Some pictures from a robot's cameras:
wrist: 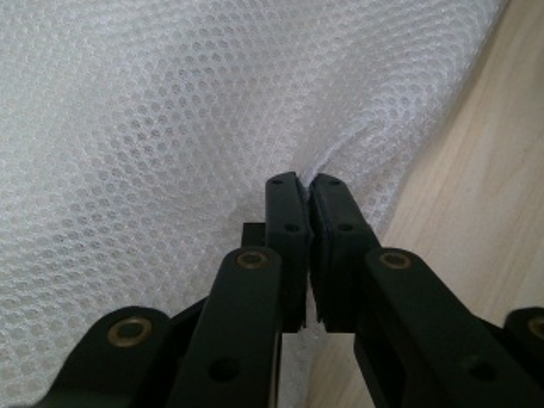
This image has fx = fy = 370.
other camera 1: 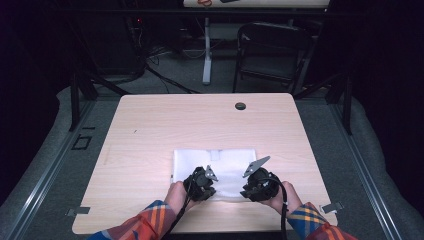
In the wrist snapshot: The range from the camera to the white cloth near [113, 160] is 104 millimeters.
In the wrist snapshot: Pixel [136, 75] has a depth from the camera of 109 millimeters.
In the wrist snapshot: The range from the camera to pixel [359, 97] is 105 millimeters.
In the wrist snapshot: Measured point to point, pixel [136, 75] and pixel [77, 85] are 18 millimeters apart.
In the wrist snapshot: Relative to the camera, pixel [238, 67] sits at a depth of 111 millimeters.
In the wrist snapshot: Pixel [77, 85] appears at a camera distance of 110 millimeters.
